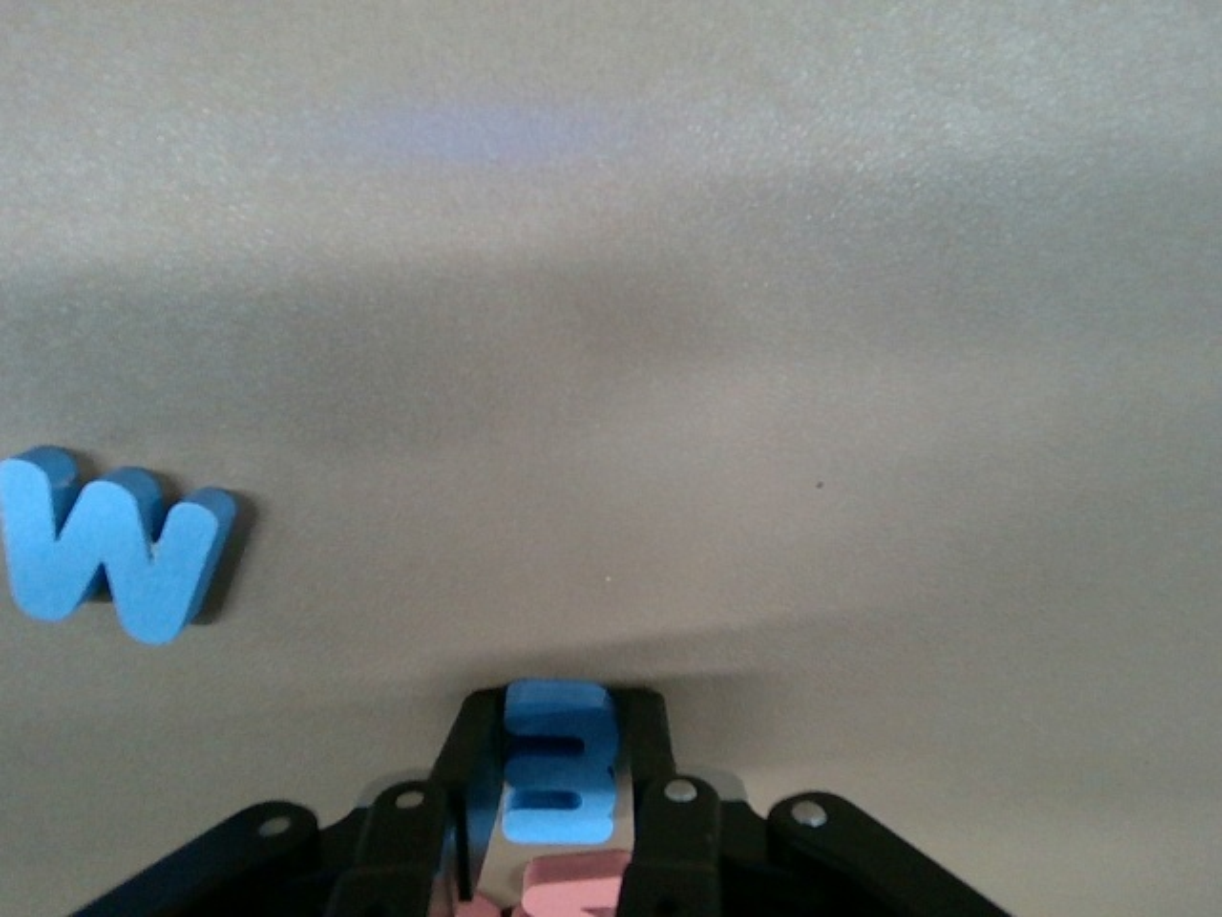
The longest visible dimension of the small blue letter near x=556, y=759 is 3.5 centimeters.
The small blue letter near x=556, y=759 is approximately 2.3 centimeters in width.
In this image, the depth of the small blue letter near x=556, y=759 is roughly 14.7 centimeters.
